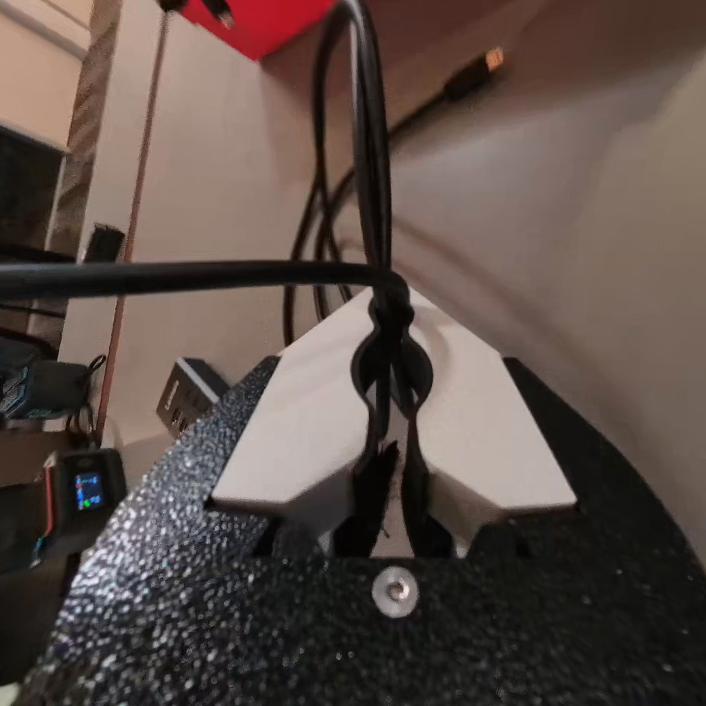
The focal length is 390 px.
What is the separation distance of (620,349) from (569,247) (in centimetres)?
4.8

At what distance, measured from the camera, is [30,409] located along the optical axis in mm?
450

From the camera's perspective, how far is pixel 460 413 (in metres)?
0.080

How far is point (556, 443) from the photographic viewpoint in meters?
0.072

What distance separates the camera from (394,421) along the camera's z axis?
0.203m

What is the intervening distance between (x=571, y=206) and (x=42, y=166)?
4.409 metres

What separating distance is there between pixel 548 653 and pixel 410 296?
90mm

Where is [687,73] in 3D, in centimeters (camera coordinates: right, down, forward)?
(13.2, -11.0, 13.1)

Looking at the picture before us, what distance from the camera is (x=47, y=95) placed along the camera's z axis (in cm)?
334.7

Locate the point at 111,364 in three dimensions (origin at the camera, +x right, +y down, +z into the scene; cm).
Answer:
(-25.3, 0.8, 44.2)

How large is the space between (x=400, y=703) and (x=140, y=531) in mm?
45

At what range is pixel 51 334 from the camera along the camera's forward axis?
2.951 m

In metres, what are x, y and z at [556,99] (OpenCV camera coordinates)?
(0.096, -0.120, 0.163)

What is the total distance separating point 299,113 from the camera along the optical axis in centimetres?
28.7

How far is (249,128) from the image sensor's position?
12.99 inches

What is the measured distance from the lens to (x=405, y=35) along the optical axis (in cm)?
22.7

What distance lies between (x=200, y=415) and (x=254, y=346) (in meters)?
0.058
